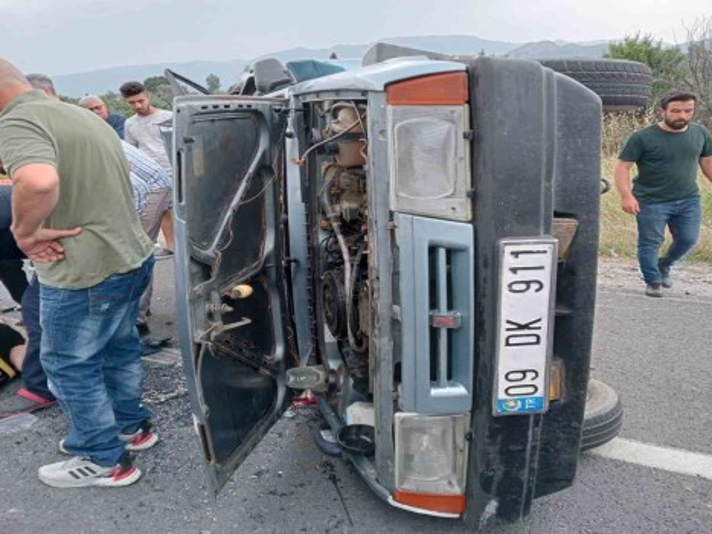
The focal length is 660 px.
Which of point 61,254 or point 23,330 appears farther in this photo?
point 23,330

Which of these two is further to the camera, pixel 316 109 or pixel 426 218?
pixel 316 109

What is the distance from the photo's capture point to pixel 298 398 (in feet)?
10.1

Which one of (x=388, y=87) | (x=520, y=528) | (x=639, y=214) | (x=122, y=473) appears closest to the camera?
(x=388, y=87)

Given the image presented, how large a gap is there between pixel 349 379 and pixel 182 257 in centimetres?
92

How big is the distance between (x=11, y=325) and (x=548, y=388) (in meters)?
3.42

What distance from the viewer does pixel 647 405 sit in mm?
3398

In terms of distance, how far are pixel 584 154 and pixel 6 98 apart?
2.18 m

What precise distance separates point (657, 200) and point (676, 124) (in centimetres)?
60

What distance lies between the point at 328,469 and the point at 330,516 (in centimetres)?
34

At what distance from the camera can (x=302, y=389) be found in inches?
111

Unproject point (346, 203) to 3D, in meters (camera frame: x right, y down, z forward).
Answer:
(-0.04, -0.25, 2.66)

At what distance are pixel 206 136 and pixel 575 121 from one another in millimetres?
1236

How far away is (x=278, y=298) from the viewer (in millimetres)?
2888

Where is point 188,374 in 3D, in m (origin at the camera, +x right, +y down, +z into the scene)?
(-0.55, 0.35, 2.19)

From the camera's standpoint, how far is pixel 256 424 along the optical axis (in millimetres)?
2716

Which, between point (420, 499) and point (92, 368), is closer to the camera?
point (420, 499)

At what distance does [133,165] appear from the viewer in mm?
4411

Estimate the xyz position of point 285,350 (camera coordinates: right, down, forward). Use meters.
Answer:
(-0.31, 0.37, 2.98)

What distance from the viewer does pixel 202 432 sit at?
2248mm

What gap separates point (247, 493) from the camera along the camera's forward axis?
2.69 meters

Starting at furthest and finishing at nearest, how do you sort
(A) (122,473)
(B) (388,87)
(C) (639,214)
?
1. (C) (639,214)
2. (A) (122,473)
3. (B) (388,87)

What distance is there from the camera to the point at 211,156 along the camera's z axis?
2375 millimetres
